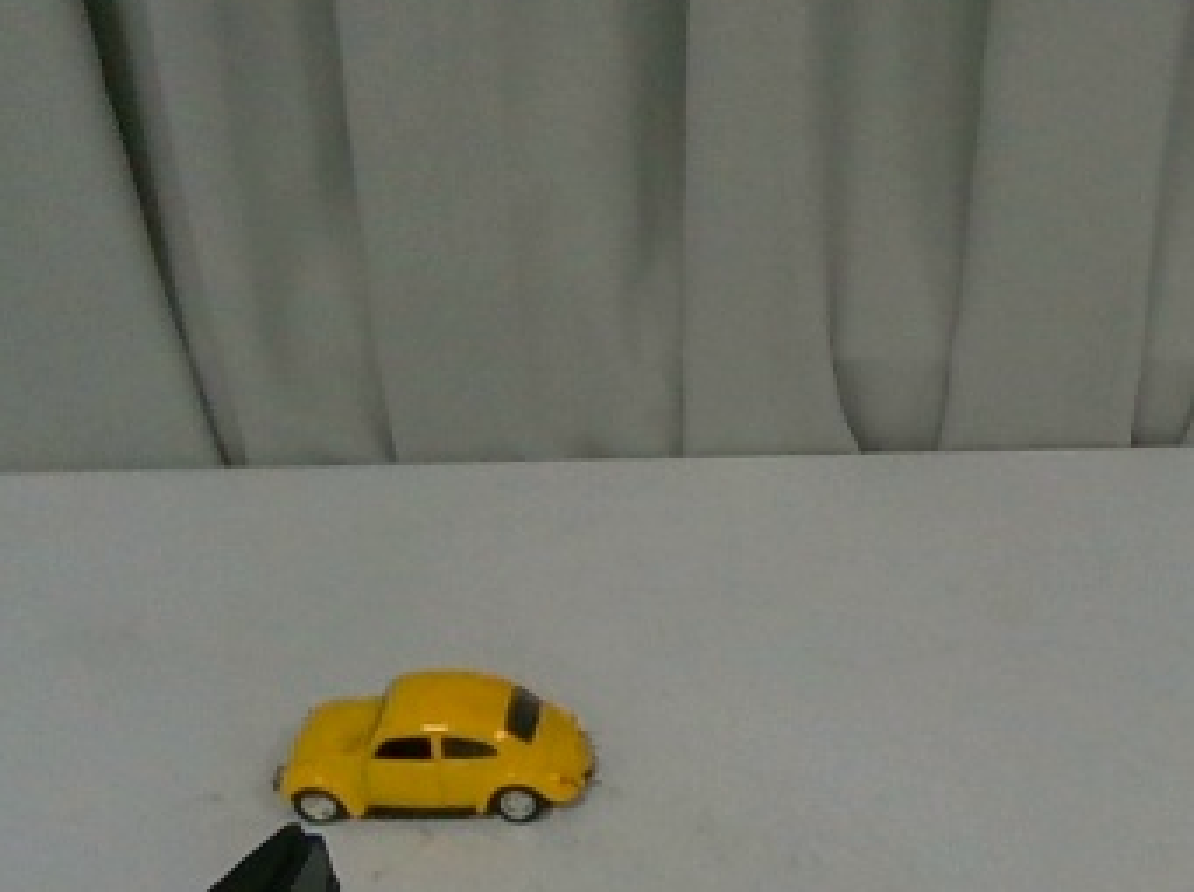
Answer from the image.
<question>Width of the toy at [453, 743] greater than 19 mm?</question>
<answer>Yep</answer>
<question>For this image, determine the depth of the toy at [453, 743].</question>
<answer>454 mm</answer>
